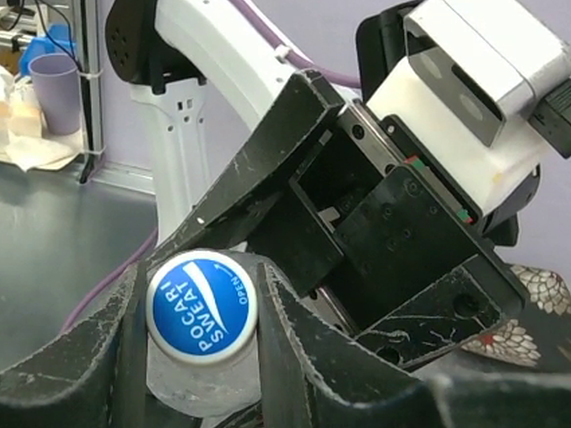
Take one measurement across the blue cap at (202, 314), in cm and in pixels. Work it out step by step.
Actual size ≈ 2.9 cm
Edge pixels: (202, 250), (202, 364)
Size in the image = 364 − 250 = 114 px
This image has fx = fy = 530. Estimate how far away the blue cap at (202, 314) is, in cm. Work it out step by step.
Depth = focal length × actual size ÷ size in the image = 530 × 2.9 ÷ 114 = 13.5 cm
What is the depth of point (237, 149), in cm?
84.4
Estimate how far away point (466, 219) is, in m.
0.177
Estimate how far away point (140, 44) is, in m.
0.436
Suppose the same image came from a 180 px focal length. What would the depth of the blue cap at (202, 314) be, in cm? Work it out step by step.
Depth = focal length × actual size ÷ size in the image = 180 × 2.9 ÷ 114 = 4.6 cm
